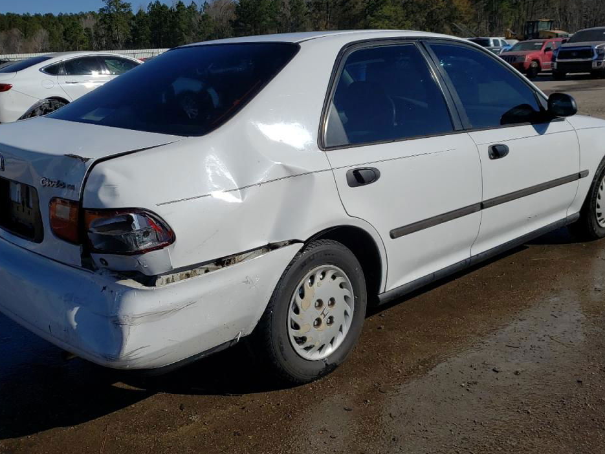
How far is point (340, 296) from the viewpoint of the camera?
318 cm

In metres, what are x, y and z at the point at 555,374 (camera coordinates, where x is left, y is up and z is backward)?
(-1.24, -0.72, -3.27)

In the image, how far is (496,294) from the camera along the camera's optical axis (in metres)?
4.32

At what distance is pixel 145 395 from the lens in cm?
313

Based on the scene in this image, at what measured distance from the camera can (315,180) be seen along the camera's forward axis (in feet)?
9.52

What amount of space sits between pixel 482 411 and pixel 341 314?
77cm

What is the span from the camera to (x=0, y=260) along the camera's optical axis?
2.84m

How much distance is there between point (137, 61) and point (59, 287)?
12369 mm

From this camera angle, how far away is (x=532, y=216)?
4361 mm

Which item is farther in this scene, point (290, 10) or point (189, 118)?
point (290, 10)

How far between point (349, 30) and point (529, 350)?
202 cm

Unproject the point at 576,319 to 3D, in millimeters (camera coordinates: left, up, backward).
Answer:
(-1612, -541, -3925)

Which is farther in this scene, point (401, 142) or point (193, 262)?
point (401, 142)

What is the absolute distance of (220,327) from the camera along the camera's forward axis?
103 inches

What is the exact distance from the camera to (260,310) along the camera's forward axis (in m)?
2.78

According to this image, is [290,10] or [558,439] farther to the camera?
[290,10]

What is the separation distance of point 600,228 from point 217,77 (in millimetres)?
3516

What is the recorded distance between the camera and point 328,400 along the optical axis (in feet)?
10.0

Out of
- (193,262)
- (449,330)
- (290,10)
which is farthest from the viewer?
(290,10)

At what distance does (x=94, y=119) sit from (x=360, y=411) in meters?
1.90

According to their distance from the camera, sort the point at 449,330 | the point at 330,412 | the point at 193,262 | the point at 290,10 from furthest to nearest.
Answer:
1. the point at 290,10
2. the point at 449,330
3. the point at 330,412
4. the point at 193,262

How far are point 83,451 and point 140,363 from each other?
1.83ft

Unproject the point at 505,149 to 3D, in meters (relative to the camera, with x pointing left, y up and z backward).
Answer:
(-1.21, 0.46, -3.94)
